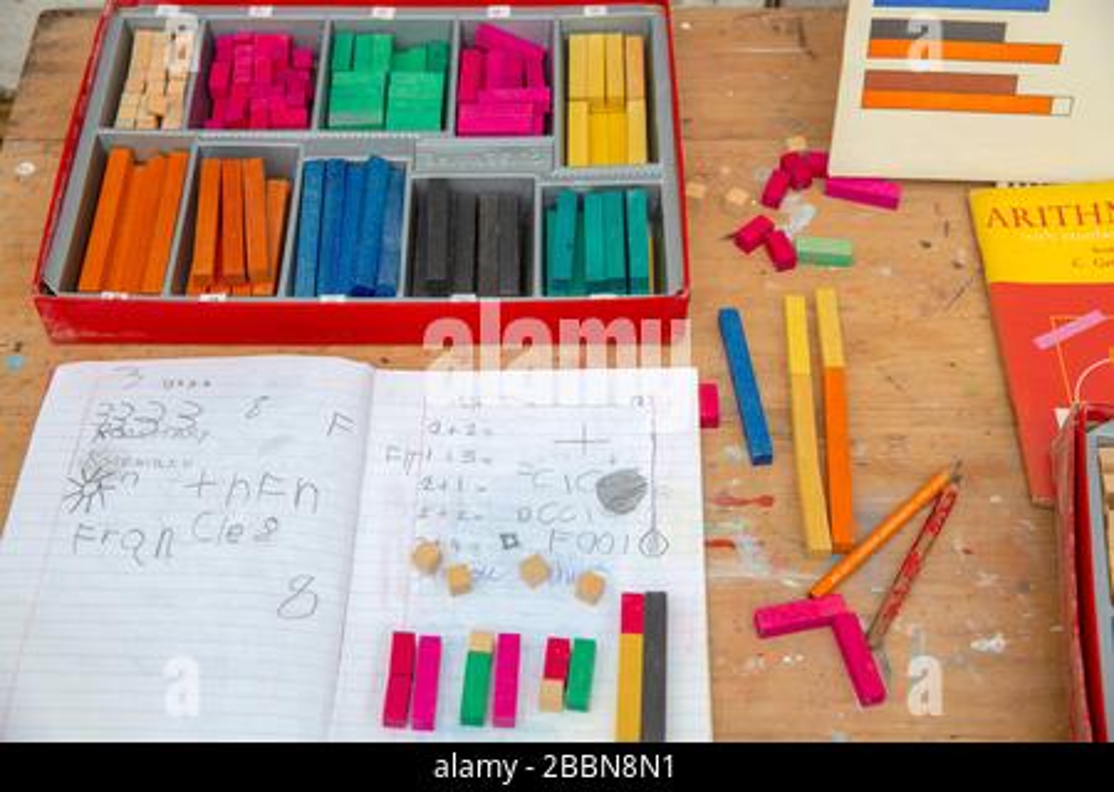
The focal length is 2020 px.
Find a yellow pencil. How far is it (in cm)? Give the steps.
Position in the image: (882, 533)
Edge pixels: (810, 595), (956, 466)
Size in the image = √((956 - 810)² + (595 - 466)²) = 195 px
Physical size ≈ 11.0 cm
Depth = focal length × physical size / size in the image = 2020 × 11.0 / 195 = 113.9 cm
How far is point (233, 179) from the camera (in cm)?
129.3
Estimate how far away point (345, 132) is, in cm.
129.6
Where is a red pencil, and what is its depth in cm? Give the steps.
Position in the image: (912, 565)
Edge pixels: (872, 647), (959, 478)
Size in the image = √((959 - 872)² + (647 - 478)²) = 190 px
Physical size ≈ 10.5 cm
Depth = focal length × physical size / size in the image = 2020 × 10.5 / 190 = 111.6 cm
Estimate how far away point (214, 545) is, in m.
1.14
